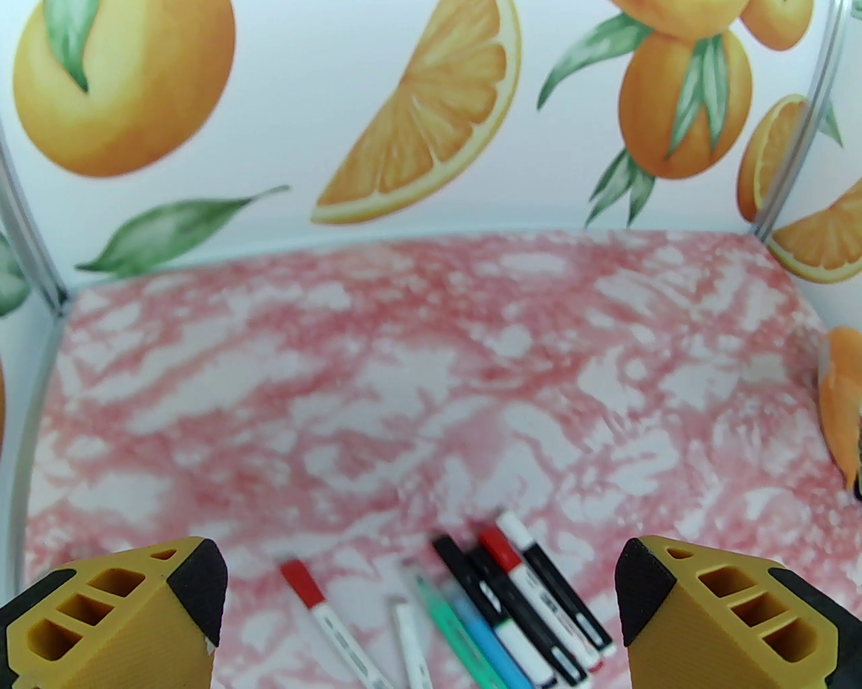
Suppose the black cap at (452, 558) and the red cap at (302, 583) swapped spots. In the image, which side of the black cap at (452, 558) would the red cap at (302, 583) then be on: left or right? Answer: Right
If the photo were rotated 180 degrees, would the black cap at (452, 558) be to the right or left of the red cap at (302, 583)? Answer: Left
